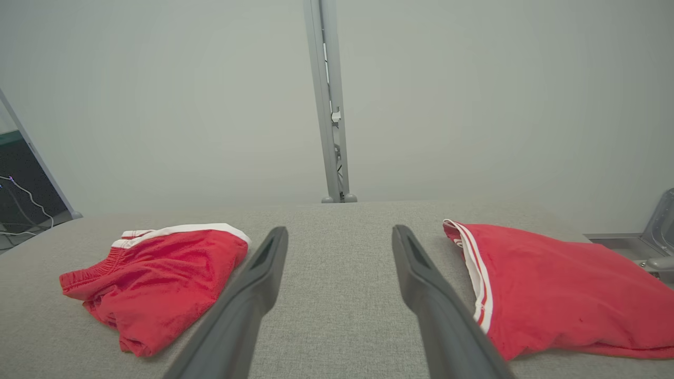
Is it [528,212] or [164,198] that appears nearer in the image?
[528,212]

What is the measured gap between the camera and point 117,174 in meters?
0.839

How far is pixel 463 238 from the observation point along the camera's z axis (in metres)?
0.304

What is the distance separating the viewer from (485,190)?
0.756m

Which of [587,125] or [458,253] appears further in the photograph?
[587,125]

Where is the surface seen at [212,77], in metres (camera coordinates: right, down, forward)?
(-0.330, -0.355, 0.683)

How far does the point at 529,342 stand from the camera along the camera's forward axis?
0.205m

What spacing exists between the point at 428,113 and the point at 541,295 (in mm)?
555

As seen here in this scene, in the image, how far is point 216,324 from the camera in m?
0.065

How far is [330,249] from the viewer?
0.362 m

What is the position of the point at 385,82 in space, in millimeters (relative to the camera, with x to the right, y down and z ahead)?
(126, -327, 656)

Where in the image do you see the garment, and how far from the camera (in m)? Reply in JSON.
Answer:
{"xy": [559, 295], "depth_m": 0.240}

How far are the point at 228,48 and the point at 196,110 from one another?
0.194 meters

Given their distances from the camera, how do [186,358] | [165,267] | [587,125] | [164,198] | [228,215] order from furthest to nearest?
[164,198] > [587,125] > [228,215] > [165,267] > [186,358]

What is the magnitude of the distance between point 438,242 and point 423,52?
50.4 centimetres

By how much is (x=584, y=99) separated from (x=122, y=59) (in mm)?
1206

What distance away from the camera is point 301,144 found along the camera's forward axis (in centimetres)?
74.3

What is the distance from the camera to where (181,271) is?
29.5 cm
